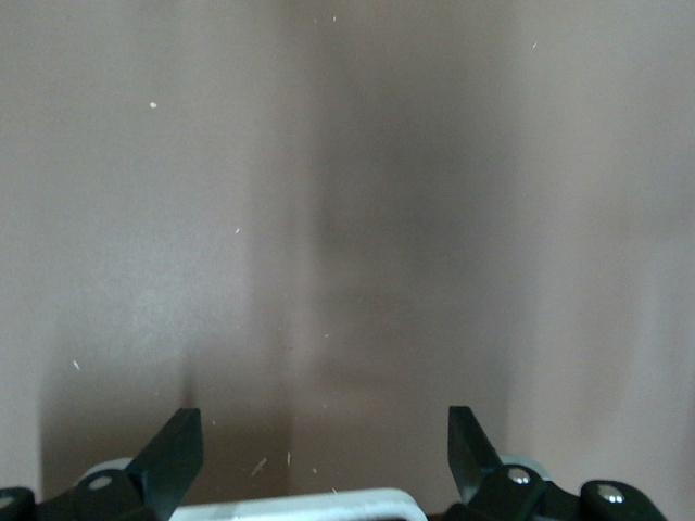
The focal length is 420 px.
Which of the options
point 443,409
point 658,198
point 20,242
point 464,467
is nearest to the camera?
point 464,467

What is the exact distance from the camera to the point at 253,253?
1.031 feet

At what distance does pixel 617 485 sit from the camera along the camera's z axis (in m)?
0.100

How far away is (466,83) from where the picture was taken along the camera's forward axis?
1.124 ft

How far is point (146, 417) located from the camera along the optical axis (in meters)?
0.304

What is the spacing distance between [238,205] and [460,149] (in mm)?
184

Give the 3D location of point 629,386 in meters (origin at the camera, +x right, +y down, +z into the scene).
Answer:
(0.261, 0.114, 0.391)

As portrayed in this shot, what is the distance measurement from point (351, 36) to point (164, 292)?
0.780ft

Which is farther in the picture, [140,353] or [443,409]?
[443,409]

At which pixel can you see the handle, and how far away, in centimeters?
(293,505), 19.6 centimeters

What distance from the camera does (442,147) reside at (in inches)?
13.43

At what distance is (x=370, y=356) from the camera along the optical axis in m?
0.338

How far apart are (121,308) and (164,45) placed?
188mm

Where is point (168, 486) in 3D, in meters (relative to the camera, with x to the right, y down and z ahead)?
(-0.055, 0.067, 0.125)

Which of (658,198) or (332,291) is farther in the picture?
(658,198)

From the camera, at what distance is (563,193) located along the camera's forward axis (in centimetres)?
36.7

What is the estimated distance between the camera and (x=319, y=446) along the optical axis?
0.333 meters

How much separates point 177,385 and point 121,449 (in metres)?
0.060
